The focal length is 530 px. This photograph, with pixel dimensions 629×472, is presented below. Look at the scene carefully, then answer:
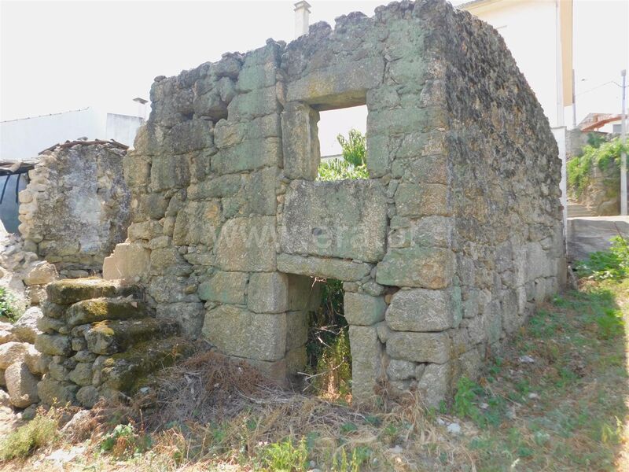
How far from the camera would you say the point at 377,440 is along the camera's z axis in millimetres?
3488

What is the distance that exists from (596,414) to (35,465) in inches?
159

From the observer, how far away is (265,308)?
4562mm

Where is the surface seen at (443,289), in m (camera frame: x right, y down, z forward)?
(0.94, 0.39, 3.83)

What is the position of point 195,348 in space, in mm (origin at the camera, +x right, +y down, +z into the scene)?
(-1101, 1043, 4855)

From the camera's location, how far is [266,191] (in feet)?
15.2

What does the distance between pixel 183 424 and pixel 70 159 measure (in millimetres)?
6831

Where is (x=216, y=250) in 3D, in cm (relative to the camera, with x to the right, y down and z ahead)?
(-93, 14, 497)

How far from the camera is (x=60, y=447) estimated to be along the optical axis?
3.95 meters

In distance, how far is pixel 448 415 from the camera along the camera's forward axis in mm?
3752

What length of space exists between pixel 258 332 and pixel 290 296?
43 cm

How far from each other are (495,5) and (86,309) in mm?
11318

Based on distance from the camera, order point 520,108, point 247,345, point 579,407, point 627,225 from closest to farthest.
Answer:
point 579,407 → point 247,345 → point 520,108 → point 627,225

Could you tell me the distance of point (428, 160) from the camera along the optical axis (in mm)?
3889

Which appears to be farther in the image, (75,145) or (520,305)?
(75,145)

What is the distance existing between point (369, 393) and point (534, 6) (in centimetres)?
1055

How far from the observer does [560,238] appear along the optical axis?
717 centimetres

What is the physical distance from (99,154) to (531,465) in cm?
871

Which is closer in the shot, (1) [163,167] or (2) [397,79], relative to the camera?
(2) [397,79]

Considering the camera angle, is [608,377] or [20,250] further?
[20,250]

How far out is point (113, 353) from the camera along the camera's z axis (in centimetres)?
446

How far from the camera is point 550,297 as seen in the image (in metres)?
6.45

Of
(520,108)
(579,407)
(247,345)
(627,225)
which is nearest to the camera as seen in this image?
(579,407)
